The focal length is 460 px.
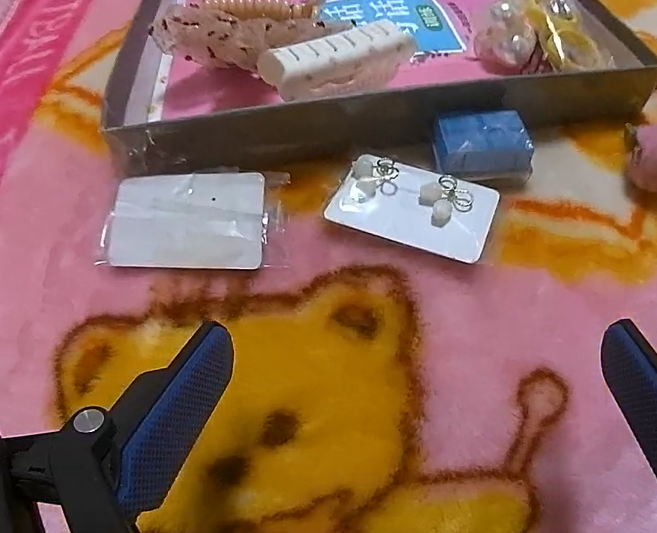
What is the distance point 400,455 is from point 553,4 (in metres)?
0.275

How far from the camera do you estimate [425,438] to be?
0.141 meters

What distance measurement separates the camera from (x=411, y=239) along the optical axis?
171mm

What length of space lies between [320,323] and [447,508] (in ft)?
0.262

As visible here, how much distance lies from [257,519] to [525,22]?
11.12 inches

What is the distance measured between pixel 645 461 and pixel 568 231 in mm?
105

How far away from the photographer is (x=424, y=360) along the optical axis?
155 millimetres

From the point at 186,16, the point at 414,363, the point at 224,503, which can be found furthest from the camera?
the point at 186,16

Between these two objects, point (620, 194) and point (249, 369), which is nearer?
point (249, 369)

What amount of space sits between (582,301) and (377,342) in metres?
0.082

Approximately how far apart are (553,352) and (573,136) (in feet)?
0.423

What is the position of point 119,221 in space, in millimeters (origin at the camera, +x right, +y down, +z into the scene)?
(-92, -16, 183)

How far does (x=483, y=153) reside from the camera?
0.182m

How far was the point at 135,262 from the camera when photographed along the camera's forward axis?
0.591ft

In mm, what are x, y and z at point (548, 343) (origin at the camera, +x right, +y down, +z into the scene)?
(79, 30, 152)

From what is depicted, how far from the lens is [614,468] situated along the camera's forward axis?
12.9cm

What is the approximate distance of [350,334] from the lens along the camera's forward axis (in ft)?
0.538

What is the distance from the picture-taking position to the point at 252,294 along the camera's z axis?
17.6 cm

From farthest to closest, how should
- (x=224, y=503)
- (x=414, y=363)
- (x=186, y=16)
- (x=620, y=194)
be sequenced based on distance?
(x=186, y=16), (x=620, y=194), (x=414, y=363), (x=224, y=503)

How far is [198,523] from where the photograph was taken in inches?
5.18

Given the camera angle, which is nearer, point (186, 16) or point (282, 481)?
point (282, 481)

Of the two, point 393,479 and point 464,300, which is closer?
point 393,479

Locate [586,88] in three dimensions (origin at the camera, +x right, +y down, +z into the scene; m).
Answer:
(0.132, -0.091, 0.194)
